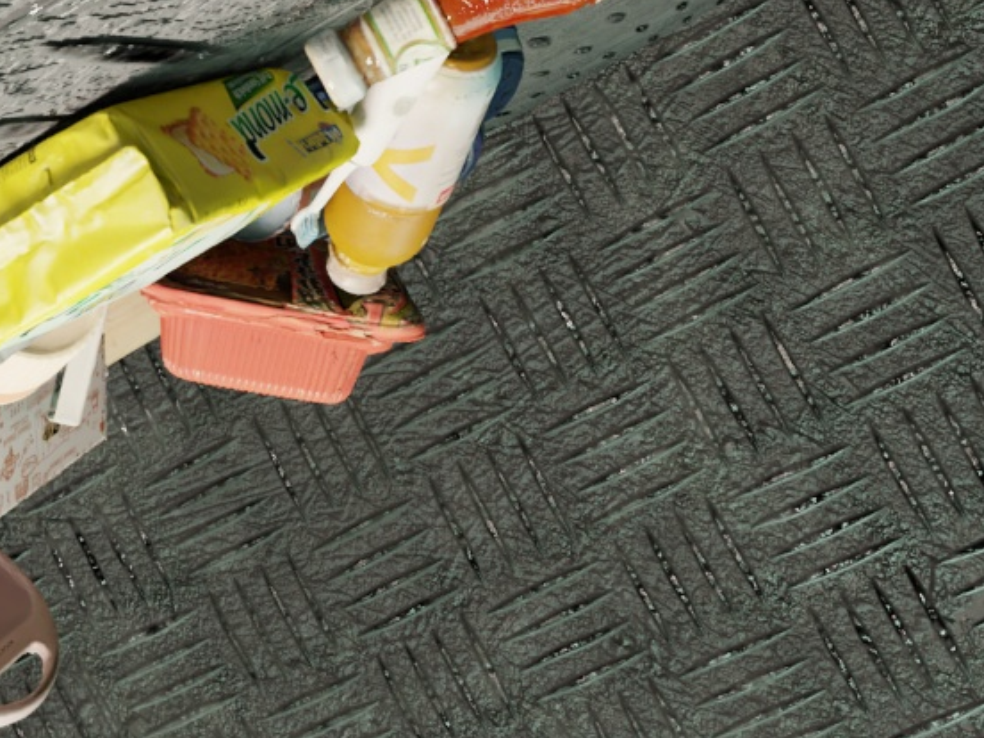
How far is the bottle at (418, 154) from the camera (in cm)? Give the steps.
Opposite edges: (505, 69), (330, 277)
True size ≈ 15.2 cm
Size in the image = √((505 - 330)² + (277 - 69)²) = 272 px
Focal length ≈ 1640 px
Depth = focal length × true size / size in the image = 1640 × 15.2 / 272 = 91.6 cm
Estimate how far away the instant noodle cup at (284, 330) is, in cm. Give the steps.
Opposite edges: (151, 307), (425, 327)
True size ≈ 17.4 cm
Size in the image = √((425 - 151)² + (327 - 307)²) = 275 px
Depth = focal length × true size / size in the image = 1640 × 17.4 / 275 = 103.8 cm
